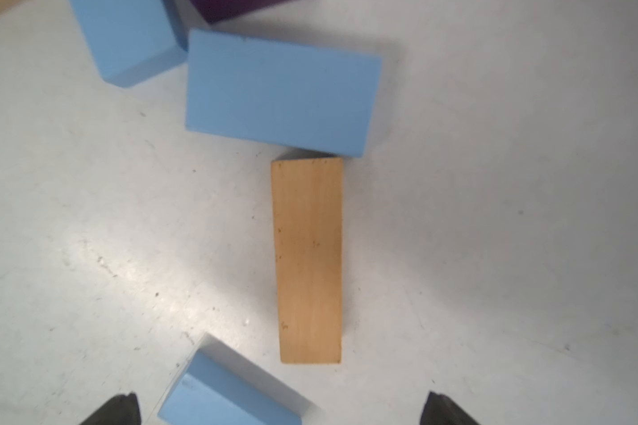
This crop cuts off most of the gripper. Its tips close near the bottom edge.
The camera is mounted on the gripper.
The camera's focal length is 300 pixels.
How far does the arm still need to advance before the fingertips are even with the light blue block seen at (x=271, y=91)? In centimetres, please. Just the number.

4

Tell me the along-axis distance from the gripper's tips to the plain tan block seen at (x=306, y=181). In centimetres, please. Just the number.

3

